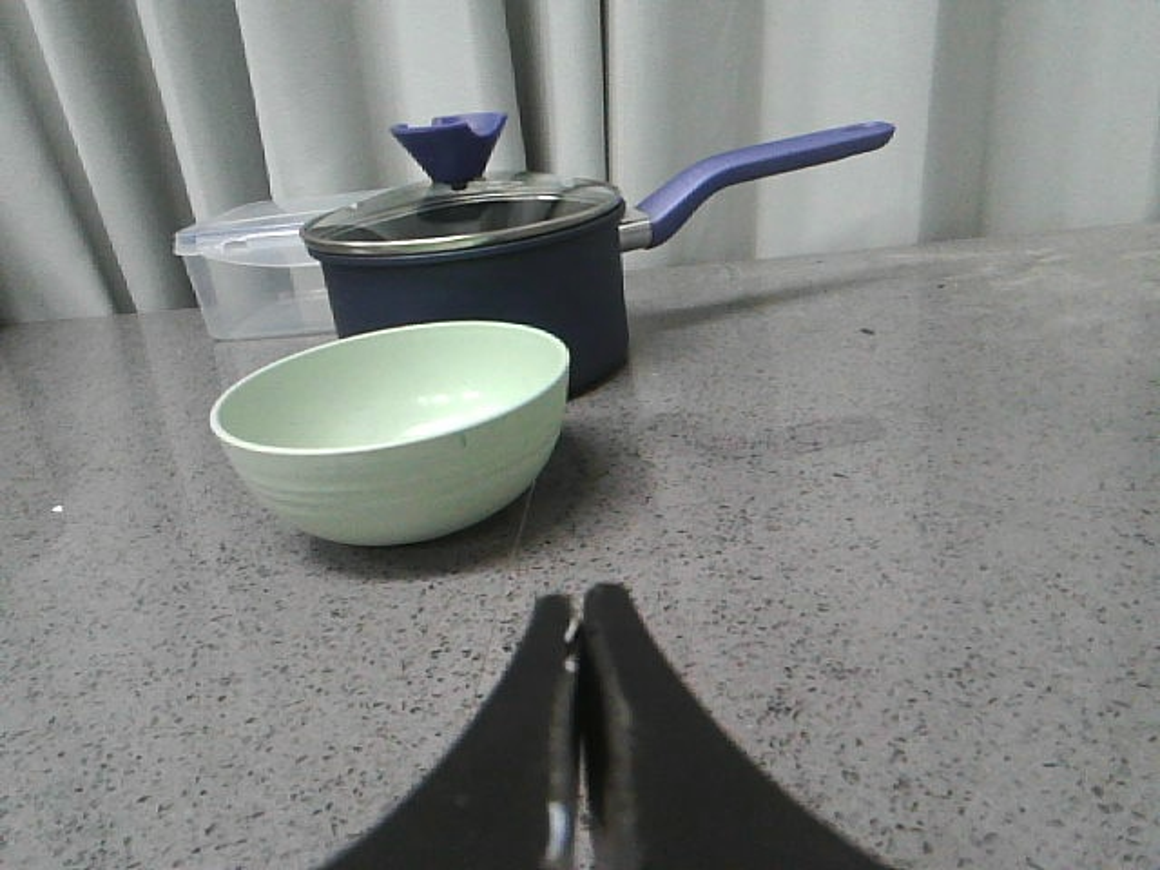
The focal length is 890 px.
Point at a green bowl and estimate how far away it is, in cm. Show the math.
Pixel: (408, 463)
Opposite edges: (230, 463), (562, 408)
Size in pixels = √((562 - 230)² + (463 - 408)²) = 337 px
Physical size ≈ 11.6 cm
Depth = focal length · physical size / size in pixels = 890 · 11.6 / 337 = 30.6 cm
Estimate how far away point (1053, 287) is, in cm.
53.4
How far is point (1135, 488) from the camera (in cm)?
31.6
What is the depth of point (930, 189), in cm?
65.2
